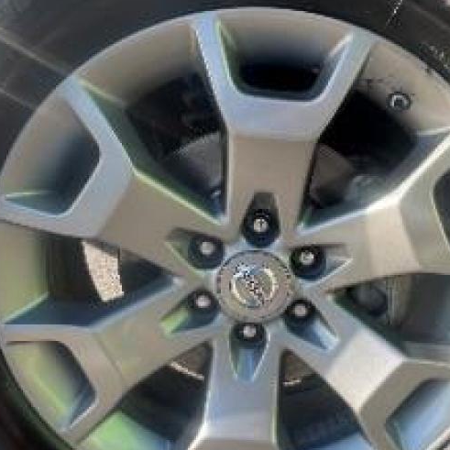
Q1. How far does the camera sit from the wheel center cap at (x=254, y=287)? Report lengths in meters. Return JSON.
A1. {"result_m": 1.030}

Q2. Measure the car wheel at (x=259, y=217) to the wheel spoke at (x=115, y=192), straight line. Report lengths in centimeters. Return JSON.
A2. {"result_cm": 13.9}

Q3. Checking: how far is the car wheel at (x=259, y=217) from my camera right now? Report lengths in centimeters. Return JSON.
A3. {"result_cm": 102.2}

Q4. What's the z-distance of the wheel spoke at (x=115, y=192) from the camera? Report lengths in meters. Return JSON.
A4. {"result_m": 1.001}

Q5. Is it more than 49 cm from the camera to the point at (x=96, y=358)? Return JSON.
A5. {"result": true}

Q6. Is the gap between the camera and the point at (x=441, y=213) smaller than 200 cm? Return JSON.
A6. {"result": true}

